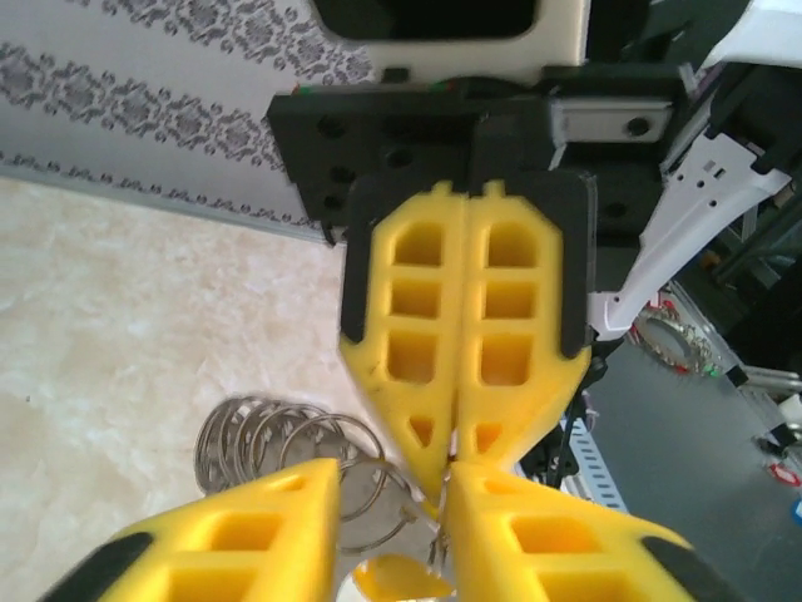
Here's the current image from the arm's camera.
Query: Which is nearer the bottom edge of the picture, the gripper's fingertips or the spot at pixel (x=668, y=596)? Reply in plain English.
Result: The spot at pixel (x=668, y=596) is nearer the bottom of the picture than the gripper's fingertips.
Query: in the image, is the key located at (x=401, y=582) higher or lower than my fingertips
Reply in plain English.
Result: In the image, the key located at (x=401, y=582) appears lower than the fingertips.
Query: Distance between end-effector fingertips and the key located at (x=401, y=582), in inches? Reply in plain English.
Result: Close to 1.2 inches.
